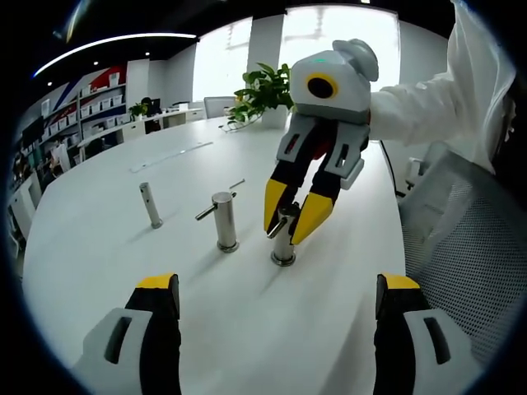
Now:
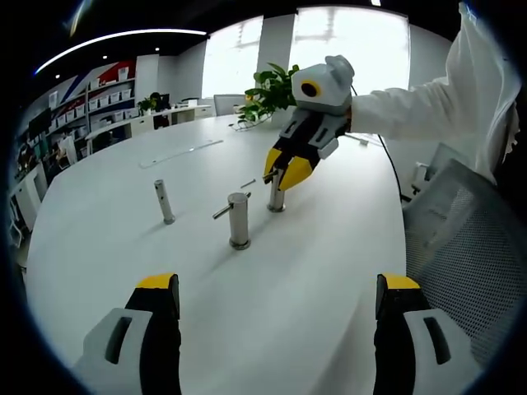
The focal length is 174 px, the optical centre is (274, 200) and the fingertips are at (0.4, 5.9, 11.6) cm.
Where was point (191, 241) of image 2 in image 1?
[178, 244]
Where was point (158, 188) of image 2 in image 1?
[144, 191]
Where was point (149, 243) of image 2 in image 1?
[137, 247]
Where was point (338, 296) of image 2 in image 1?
[335, 297]
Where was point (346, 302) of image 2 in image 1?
[344, 303]
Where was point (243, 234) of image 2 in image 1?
[230, 235]
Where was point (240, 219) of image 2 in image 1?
[224, 219]
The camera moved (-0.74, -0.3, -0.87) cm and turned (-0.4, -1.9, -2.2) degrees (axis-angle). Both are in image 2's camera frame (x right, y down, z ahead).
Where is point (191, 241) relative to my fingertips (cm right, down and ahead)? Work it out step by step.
Same point in image 1: (178, 244)
Lens distortion: too large to triangulate
Depth by eye ≈ 19.4 cm
Right of the camera ≈ -10.3 cm
Down from the camera ≈ 5.1 cm
Offset = (right, down, depth) − fingertips = (-10.3, 5.1, 19.4) − (0.4, 5.9, 11.6) = (-10.7, -0.8, 7.8) cm
If I closed now, would that point be between the fingertips? no
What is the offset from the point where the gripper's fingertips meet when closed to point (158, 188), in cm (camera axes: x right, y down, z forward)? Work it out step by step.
Same point in image 1: (144, 191)
Lens distortion: too large to triangulate
Depth by eye ≈ 18.3 cm
Right of the camera ≈ -14.6 cm
Down from the camera ≈ -1.5 cm
Offset = (right, down, depth) − fingertips = (-14.6, -1.5, 18.3) − (0.4, 5.9, 11.6) = (-15.0, -7.4, 6.7) cm
If I closed now, would that point be between the fingertips? no
